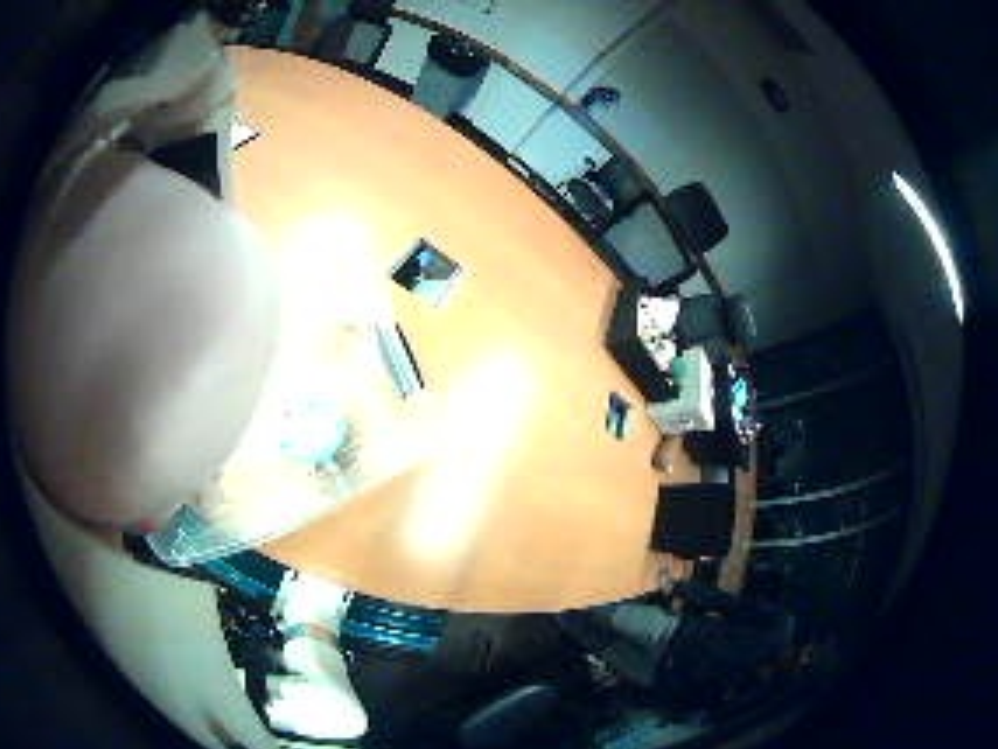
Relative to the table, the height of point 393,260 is 0 mm.
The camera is 524 mm above the table.
